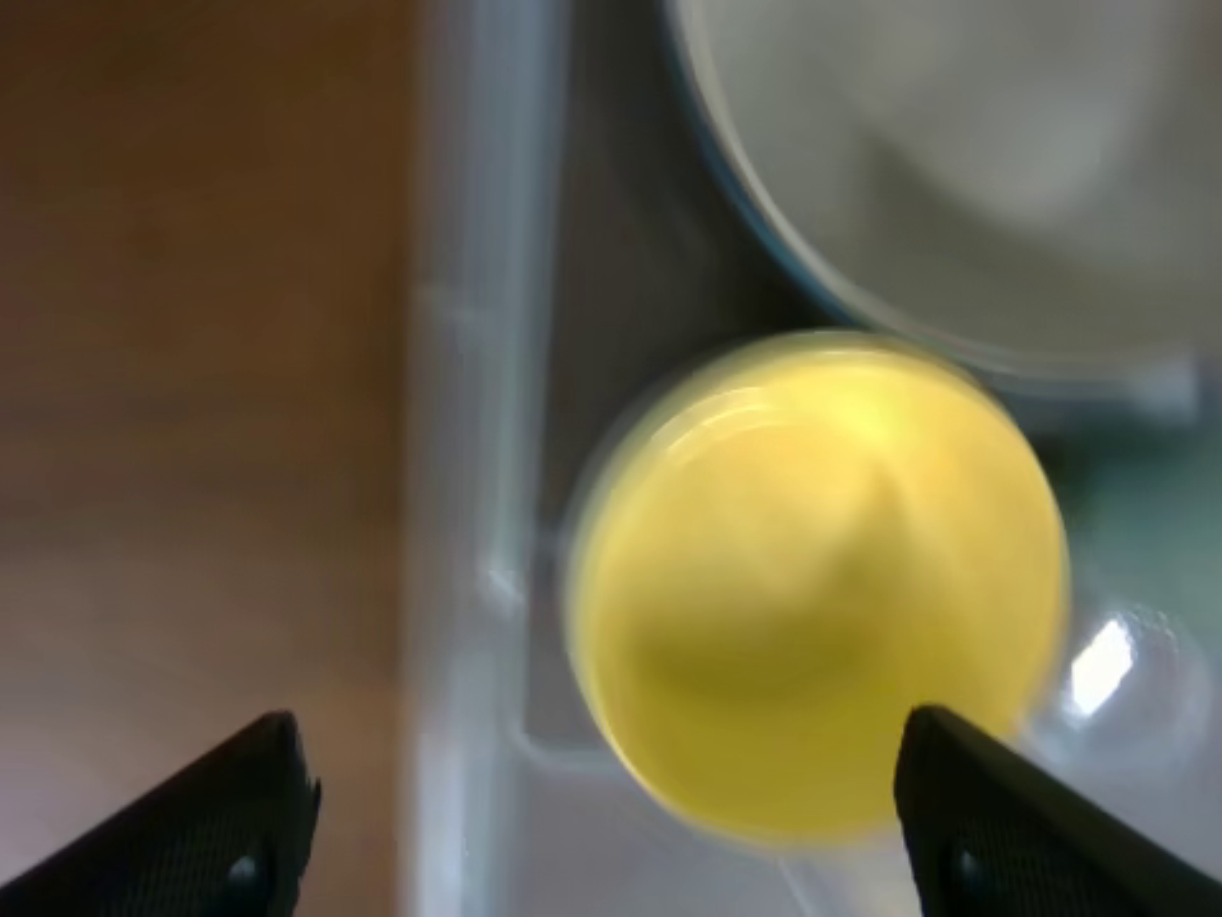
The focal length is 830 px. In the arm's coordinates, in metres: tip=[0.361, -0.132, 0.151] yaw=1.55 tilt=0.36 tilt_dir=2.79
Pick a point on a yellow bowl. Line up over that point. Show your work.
Yellow bowl: at (818, 574)
Spot straight below the gripper: (546, 509)
Error right in the picture ≈ 0.081 m
Error up in the picture ≈ -0.018 m
Picture right, in the arm's axes = (cos(yaw), sin(yaw)) = (cos(1.55), sin(1.55)) = (0.021, 1.000)
Picture up, in the arm's axes = (-sin(yaw), cos(yaw)) = (-1.000, 0.021)
Move = error right × picture right + error up × picture up = 0.081 × (0.021, 1.000) + (-0.018) × (-1.000, 0.021) = (0.020, 0.081) m
Goal = tip + move = (0.361, -0.132) + (0.020, 0.081) = (0.381, -0.051) m
Length of the move = √(0.020² + 0.081²) = 0.083 m
Lined up to begin with (within 0.02 m)? 0.083 ≥ 0.02, so no
